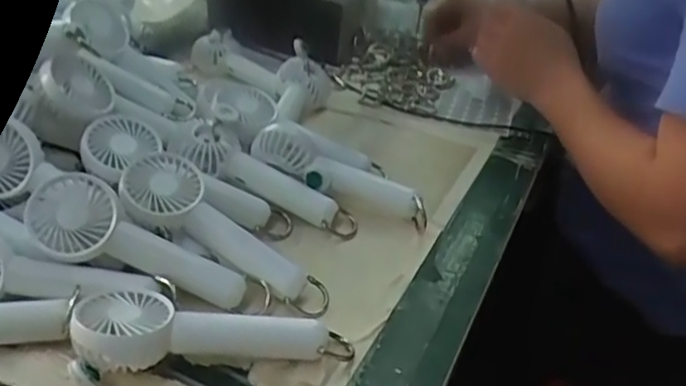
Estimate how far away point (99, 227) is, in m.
0.405
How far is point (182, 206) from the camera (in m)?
0.435
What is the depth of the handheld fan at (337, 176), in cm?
53.0
